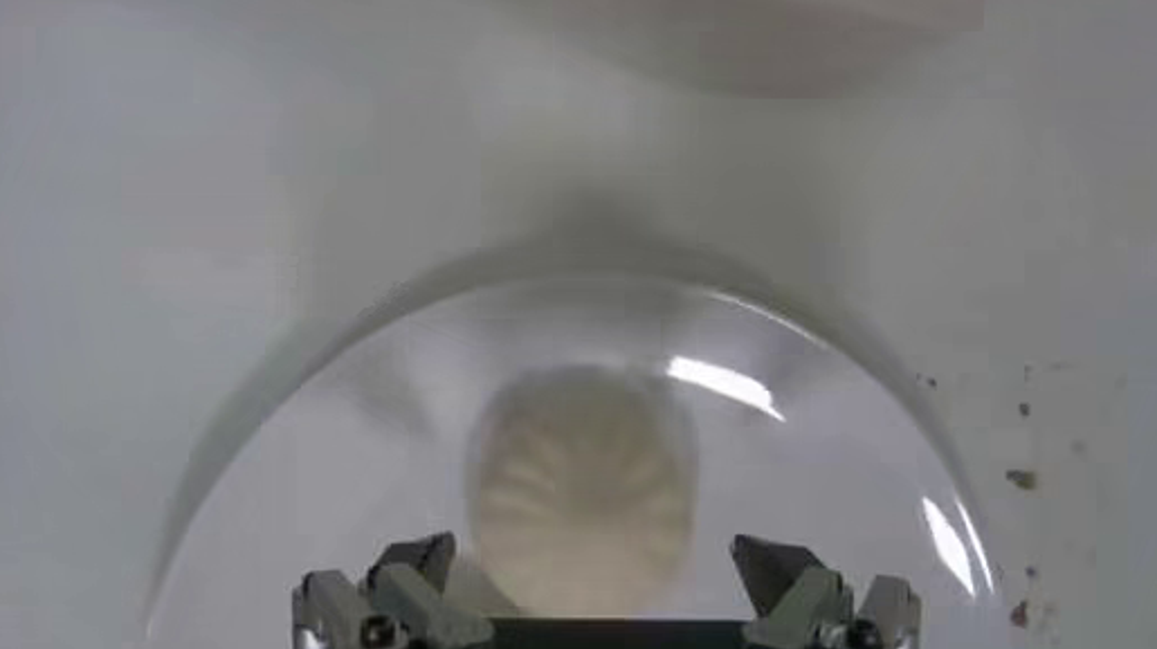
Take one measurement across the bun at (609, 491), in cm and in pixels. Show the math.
Actual size ≈ 7.7 cm
Opposite edges: (470, 491), (695, 491)
Apparent size = 695 - 470 = 225 px
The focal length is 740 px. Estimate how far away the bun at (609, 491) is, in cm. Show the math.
Distance = focal length × actual size / apparent size = 740 × 7.7 / 225 = 25.3 cm
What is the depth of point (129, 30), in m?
0.268
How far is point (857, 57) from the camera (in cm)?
30.8
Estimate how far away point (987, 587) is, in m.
0.281
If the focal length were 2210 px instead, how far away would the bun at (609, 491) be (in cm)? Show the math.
Distance = focal length × actual size / apparent size = 2210 × 7.7 / 225 = 75.6 cm
